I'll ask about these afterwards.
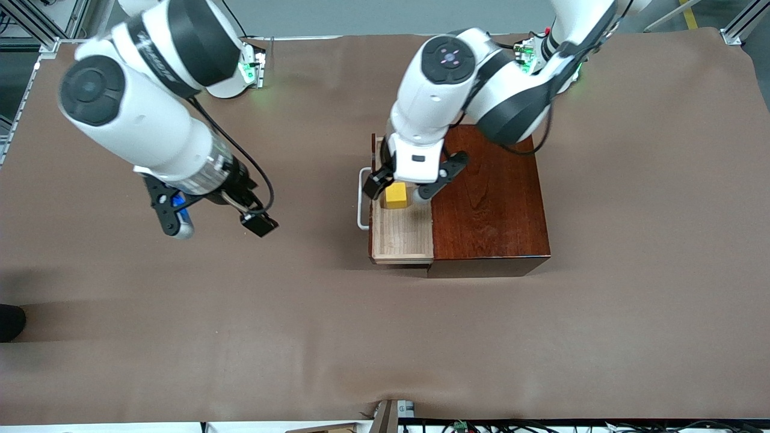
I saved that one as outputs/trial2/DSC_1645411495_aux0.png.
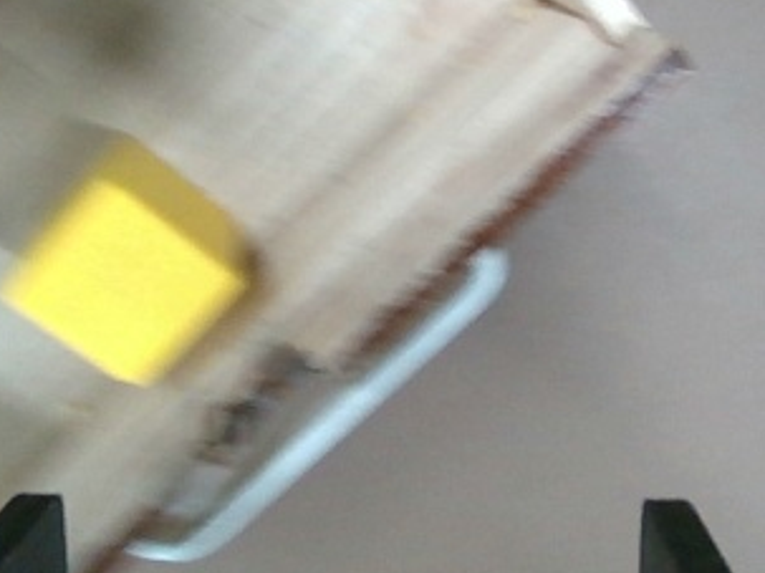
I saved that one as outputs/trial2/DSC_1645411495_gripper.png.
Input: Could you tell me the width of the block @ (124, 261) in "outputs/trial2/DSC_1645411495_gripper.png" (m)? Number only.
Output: 0.060
